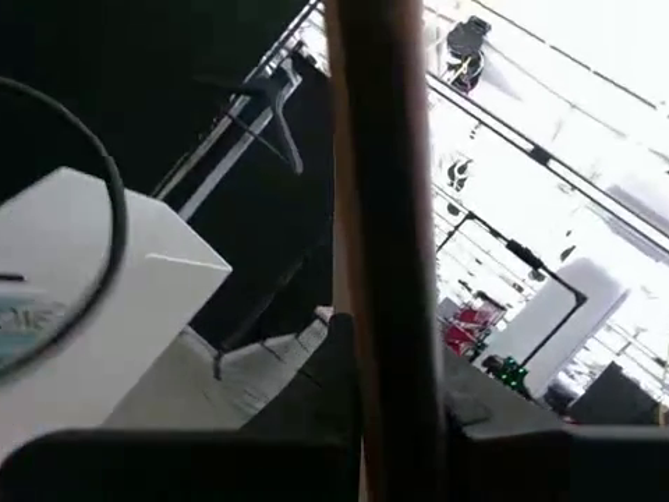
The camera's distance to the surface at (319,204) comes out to 9 ft.
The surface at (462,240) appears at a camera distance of 12 ft.
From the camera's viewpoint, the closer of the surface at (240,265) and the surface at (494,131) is the surface at (240,265).
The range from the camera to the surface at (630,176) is 11 ft.
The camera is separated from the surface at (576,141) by 11 ft.
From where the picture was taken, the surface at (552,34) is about 11 ft away.
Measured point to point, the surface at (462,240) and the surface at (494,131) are 3 ft apart.
